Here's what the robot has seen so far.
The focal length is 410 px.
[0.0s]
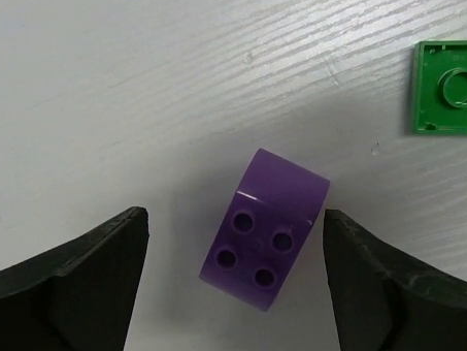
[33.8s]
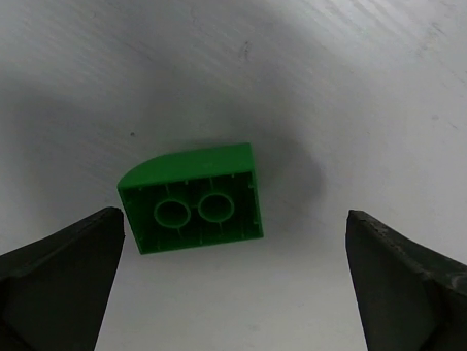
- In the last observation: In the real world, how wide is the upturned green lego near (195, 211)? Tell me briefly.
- The width across the upturned green lego near (195, 211) works out to 4.7 centimeters.
